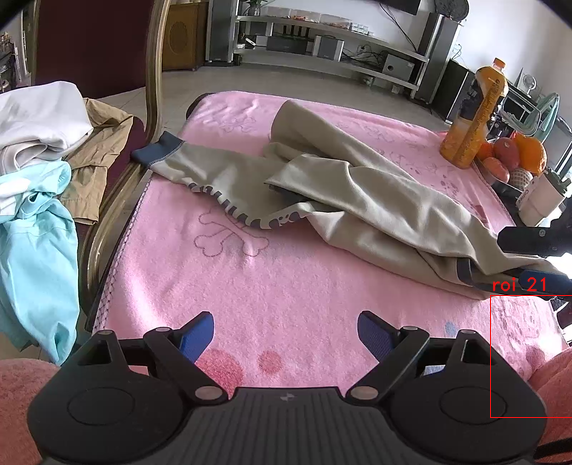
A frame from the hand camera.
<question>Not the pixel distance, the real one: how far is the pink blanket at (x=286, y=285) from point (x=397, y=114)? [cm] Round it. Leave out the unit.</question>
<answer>209</answer>
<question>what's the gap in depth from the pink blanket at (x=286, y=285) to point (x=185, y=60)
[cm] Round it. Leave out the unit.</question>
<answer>134</answer>
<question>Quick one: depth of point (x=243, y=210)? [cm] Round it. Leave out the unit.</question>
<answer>31</answer>
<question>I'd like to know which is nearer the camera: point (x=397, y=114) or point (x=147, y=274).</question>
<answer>point (x=147, y=274)</answer>
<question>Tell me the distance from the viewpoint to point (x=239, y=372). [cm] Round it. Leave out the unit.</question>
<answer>21</answer>
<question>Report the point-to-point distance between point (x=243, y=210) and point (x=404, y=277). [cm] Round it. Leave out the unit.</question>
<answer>21</answer>
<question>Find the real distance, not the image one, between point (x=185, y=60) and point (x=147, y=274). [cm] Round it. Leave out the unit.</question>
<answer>214</answer>
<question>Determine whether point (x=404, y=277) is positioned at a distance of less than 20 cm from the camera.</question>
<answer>no</answer>
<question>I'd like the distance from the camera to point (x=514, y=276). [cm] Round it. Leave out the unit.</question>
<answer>24</answer>
